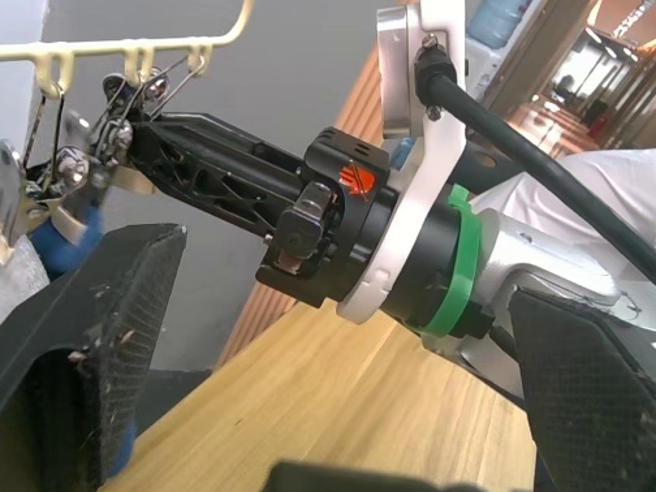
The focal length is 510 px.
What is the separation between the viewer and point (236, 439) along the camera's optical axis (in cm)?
37.1

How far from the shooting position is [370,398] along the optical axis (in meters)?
0.47

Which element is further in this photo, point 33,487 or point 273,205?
point 273,205

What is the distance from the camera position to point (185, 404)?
0.39 meters

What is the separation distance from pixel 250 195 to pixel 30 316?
10.8cm

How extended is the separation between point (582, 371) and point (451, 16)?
0.11 metres

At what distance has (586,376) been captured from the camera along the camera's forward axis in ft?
0.27

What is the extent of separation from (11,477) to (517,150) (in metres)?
0.12

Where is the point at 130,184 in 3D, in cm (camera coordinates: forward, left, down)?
(17.7, 6.9, -2.2)

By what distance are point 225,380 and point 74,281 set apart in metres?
0.37

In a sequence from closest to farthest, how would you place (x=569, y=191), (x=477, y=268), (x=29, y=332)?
(x=29, y=332)
(x=569, y=191)
(x=477, y=268)

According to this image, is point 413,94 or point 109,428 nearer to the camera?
point 109,428

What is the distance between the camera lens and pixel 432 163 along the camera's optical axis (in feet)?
0.55

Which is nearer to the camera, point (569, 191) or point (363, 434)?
point (569, 191)

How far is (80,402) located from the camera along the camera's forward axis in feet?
0.21

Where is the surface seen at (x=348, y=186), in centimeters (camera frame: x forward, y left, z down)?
(17.1, -0.7, -2.0)

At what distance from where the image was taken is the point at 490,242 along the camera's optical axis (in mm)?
186

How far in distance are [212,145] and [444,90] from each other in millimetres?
78

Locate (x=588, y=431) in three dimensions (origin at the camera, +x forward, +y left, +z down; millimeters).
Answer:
(80, -41, 29)

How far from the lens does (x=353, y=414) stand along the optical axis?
441 mm

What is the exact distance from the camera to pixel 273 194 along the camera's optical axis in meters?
0.17

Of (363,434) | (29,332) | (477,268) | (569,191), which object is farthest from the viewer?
(363,434)
